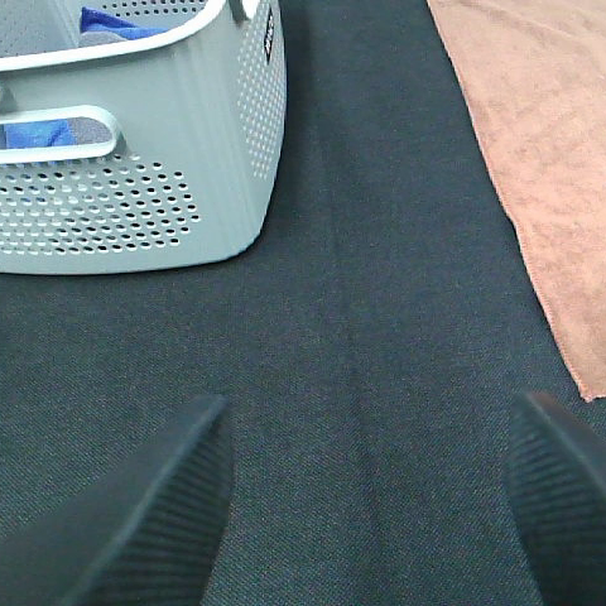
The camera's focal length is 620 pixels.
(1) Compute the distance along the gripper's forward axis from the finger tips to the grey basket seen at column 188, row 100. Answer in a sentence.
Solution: The approach depth from the fingertips to the grey basket seen at column 188, row 100 is about 26 centimeters.
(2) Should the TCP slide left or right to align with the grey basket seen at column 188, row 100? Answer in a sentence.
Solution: Relative to my fingers, the grey basket seen at column 188, row 100 is on my left.
